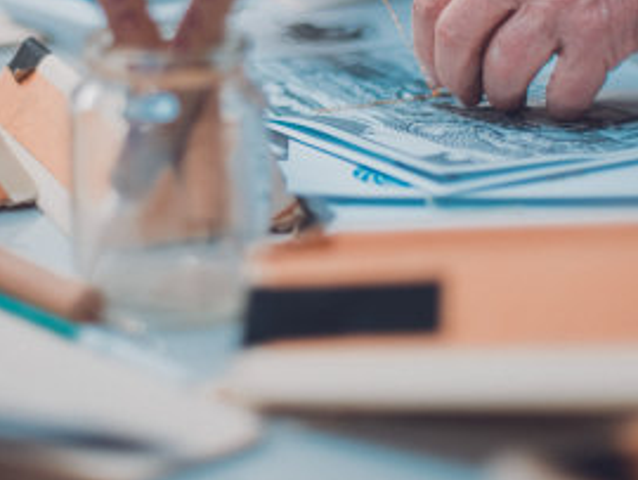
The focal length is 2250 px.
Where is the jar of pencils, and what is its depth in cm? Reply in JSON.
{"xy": [168, 180], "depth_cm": 82.1}
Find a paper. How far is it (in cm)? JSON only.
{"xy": [483, 133], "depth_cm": 96.4}
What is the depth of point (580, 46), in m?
0.96
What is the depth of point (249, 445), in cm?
74.2
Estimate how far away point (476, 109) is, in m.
1.00
